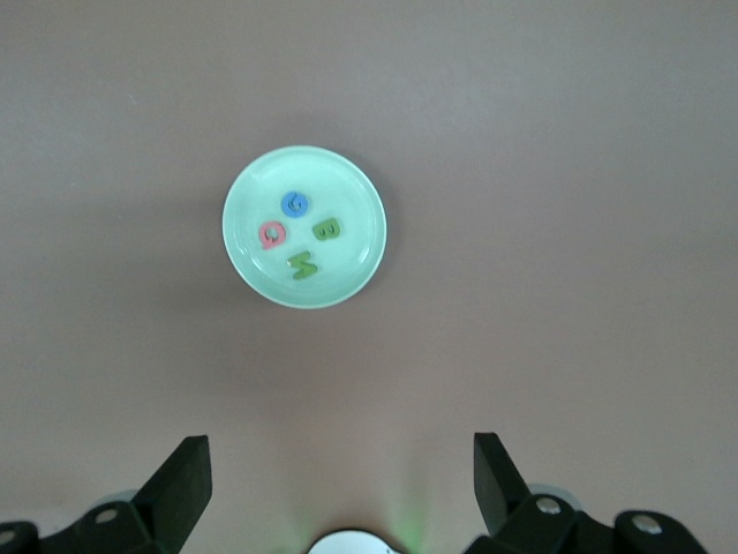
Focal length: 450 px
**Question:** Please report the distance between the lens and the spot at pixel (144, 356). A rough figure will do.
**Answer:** Looks like 24 in.

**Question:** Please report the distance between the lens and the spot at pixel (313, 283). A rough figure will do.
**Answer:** Looks like 23 in.

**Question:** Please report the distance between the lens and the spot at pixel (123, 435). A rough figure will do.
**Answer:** Looks like 26 in.

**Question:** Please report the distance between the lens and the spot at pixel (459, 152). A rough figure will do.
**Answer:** Looks like 21 in.

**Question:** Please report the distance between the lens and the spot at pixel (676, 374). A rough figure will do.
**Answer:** Looks like 25 in.

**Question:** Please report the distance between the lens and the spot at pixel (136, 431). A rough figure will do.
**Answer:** Looks like 25 in.

